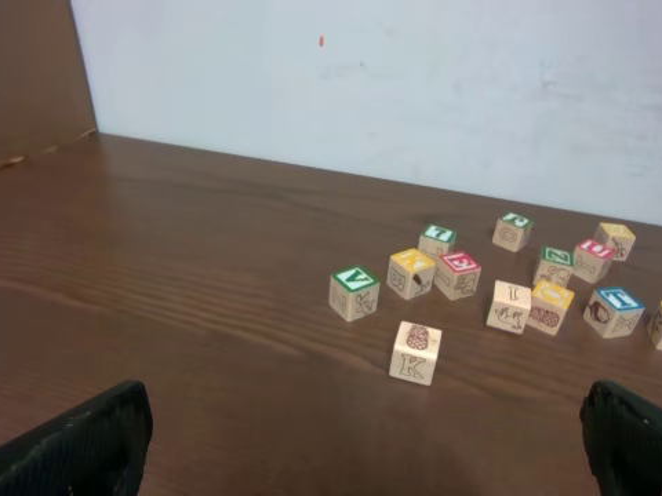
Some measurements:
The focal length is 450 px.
> The gripper needs to line up with the plain tan block @ (512, 302); what side-to-side move does that take, in inches? Return JSON. Count right as positive.
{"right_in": 4.7}
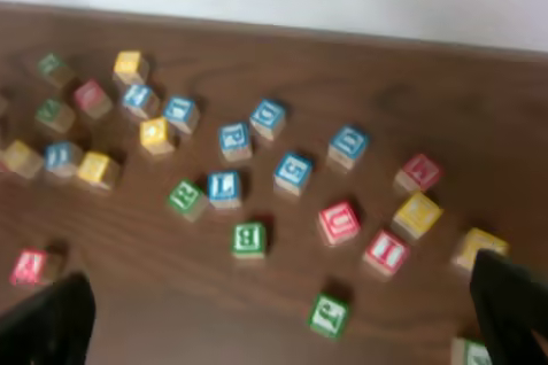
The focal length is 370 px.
> The gripper needs to line up with the block @ (327, 317); what side-to-side move does that take, in inches? Return JSON. Use signs: + is right.
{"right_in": 2.0}
